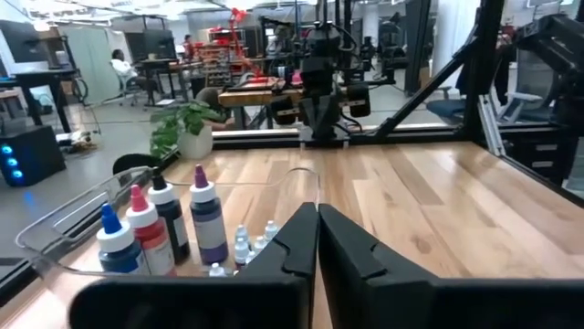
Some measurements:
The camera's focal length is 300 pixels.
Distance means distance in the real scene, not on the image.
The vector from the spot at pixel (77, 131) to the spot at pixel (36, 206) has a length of 152 centimetres.
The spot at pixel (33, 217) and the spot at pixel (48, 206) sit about 13 centimetres from each other.
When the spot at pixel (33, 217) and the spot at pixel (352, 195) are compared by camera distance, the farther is the spot at pixel (33, 217).
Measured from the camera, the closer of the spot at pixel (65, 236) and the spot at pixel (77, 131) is the spot at pixel (65, 236).
